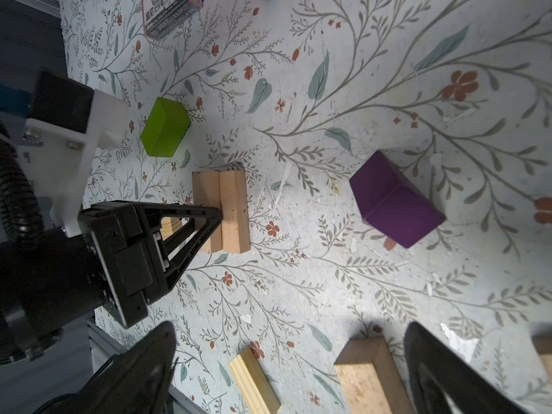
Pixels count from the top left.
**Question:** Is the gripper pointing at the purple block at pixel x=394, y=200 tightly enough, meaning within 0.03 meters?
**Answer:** nope

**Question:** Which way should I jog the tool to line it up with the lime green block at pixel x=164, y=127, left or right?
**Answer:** left

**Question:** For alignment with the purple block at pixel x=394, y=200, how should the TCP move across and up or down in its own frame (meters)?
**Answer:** right: 0.059 meters and up: 0.030 meters

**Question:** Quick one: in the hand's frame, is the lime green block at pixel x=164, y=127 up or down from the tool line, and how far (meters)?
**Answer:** up: 0.040 meters

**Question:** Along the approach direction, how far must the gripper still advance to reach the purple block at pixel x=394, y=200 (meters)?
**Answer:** 0.053 meters

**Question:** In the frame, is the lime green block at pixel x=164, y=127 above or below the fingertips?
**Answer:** above

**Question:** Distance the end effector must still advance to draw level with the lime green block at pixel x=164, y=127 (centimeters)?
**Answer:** 20.4 centimeters

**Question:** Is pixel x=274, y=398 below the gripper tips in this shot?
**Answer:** yep

